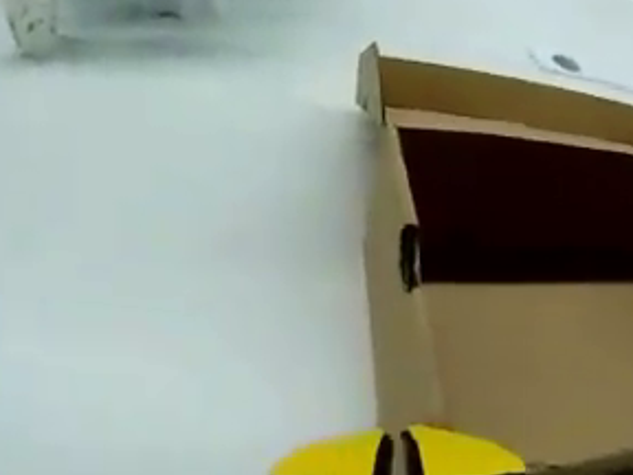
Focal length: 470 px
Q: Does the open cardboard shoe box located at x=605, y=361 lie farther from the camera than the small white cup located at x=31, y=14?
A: Nope
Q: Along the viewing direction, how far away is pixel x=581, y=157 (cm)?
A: 21 cm
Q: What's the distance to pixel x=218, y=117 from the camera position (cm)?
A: 35 cm
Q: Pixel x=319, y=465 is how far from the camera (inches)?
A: 4 in
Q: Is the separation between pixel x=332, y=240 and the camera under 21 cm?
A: Nope
